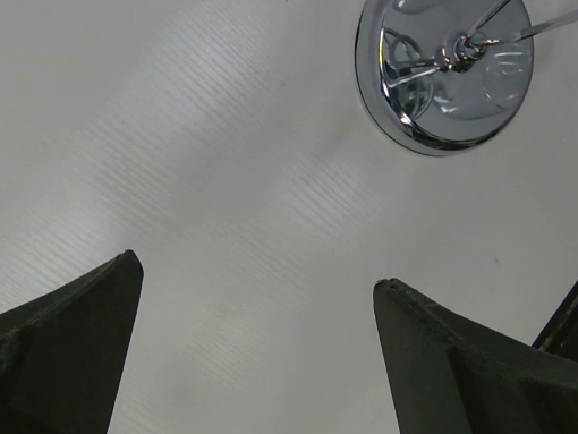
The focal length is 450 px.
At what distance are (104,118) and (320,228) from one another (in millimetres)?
166

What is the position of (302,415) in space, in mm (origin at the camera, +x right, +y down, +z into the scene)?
(10, 155, 341)

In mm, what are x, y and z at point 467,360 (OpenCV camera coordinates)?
(33, 26, 81)

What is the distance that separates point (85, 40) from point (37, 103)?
4.9 cm

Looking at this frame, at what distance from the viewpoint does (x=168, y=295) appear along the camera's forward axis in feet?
0.990

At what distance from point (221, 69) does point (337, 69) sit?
3.31 inches

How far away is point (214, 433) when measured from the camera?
0.320 metres

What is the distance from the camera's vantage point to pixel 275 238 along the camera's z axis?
0.322 m

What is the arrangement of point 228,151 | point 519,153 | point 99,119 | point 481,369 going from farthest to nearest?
point 519,153 → point 228,151 → point 99,119 → point 481,369

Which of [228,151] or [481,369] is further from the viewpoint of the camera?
[228,151]

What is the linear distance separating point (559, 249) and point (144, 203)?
1.178ft

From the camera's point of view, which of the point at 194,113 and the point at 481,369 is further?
the point at 194,113

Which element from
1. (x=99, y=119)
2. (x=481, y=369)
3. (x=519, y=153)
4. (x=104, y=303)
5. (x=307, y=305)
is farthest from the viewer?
(x=519, y=153)

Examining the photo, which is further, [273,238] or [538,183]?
[538,183]

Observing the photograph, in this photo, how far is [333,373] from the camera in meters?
0.346

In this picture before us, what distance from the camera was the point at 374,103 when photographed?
0.328 metres

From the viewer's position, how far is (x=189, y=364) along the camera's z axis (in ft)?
1.018

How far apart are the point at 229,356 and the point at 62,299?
228mm

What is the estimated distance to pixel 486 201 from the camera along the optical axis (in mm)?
375

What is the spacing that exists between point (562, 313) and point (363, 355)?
204 millimetres

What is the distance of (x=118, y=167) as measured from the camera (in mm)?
285

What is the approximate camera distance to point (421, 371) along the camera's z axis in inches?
4.15

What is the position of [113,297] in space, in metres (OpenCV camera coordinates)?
(-0.051, 0.024, 0.127)
